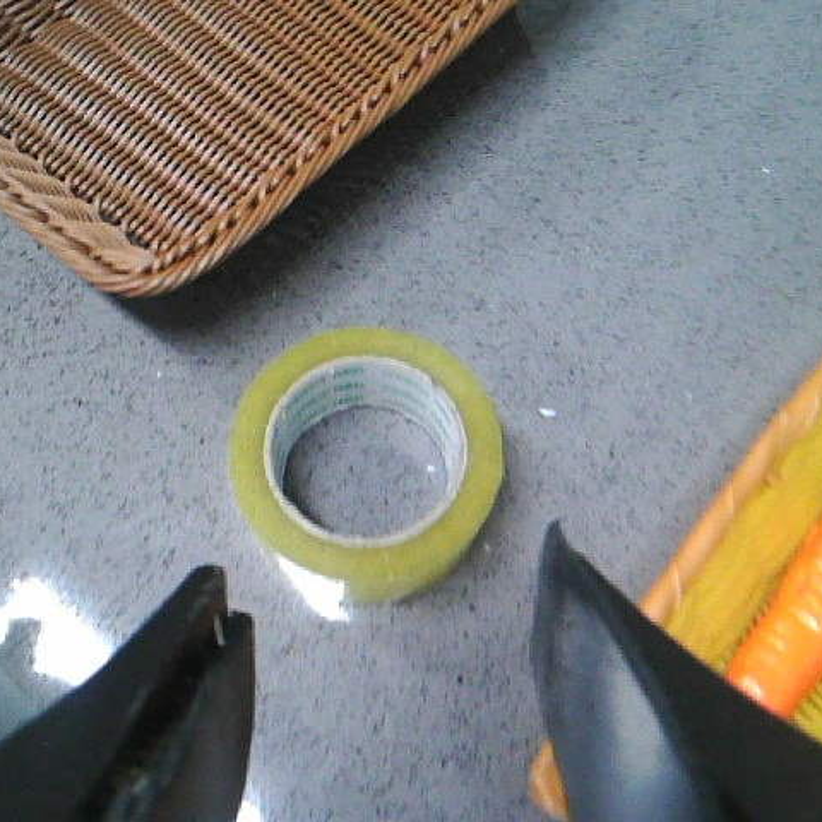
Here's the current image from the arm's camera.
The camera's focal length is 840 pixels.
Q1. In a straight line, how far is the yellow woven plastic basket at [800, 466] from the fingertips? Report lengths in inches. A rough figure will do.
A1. About 11 in.

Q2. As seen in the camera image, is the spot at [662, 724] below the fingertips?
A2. Yes.

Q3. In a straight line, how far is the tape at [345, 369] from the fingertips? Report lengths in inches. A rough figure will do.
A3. About 10 in.

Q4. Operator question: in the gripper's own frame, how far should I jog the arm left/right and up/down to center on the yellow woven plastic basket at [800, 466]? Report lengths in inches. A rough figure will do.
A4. 7 in right / 3 in down.

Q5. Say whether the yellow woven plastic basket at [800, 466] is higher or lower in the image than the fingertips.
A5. Higher.

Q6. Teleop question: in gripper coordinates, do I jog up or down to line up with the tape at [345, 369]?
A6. Down.

